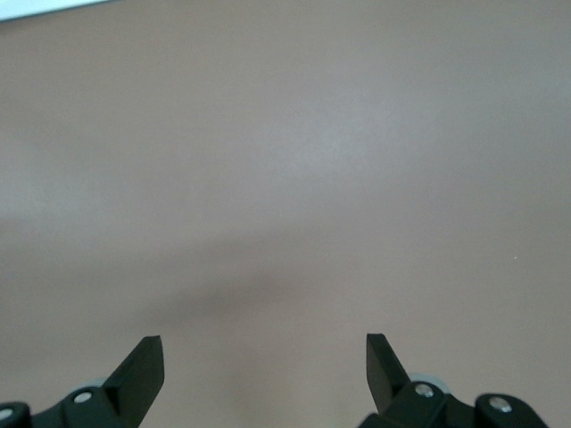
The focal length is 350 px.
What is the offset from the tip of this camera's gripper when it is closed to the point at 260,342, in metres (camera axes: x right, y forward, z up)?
(-0.042, 0.492, -0.183)

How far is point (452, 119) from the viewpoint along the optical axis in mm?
606

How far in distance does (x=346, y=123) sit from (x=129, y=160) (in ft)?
1.30

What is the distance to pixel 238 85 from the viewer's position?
0.61 metres

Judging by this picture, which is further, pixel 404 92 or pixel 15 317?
pixel 15 317

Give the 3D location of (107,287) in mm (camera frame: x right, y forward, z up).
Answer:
(-342, 651, -137)

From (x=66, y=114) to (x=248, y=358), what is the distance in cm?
56.4

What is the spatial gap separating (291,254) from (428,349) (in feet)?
1.04

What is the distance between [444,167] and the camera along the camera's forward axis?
61.5 centimetres

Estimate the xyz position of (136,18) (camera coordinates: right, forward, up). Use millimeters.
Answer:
(-267, 602, 347)

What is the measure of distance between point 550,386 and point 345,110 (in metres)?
0.65

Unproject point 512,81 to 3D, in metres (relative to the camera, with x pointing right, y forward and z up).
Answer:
(0.394, 0.599, 0.235)

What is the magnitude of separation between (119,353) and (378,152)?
24.50 inches

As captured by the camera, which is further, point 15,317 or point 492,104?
point 15,317

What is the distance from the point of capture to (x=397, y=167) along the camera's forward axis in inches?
24.27

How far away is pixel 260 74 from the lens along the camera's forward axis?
607mm

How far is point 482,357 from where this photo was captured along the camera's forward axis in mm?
646

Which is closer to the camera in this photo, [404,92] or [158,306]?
[404,92]

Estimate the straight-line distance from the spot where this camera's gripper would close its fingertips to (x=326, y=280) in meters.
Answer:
0.49

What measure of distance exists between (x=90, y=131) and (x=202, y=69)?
0.23 metres

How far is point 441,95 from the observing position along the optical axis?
0.60 m

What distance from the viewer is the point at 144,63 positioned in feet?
2.00

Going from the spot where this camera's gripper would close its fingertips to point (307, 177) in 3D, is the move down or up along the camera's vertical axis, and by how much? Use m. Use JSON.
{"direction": "up", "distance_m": 0.127}

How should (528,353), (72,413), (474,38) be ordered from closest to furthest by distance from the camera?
(72,413), (474,38), (528,353)

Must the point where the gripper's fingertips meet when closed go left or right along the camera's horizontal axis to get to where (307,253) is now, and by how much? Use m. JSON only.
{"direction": "right", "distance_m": 0.047}

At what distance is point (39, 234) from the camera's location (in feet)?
2.12

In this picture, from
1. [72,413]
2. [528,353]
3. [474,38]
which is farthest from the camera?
[528,353]
